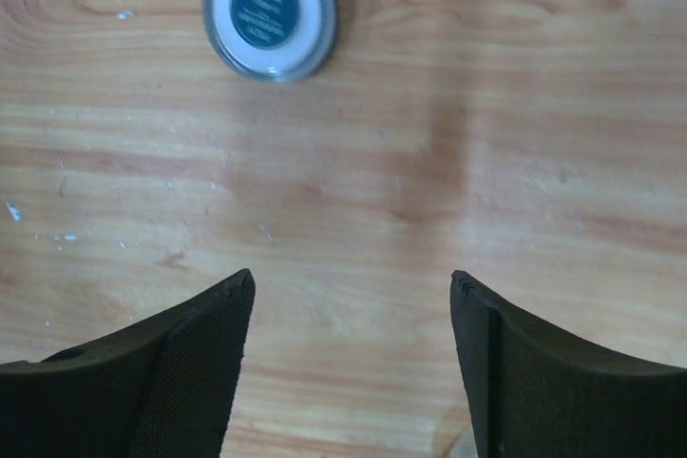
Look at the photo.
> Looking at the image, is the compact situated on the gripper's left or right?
left
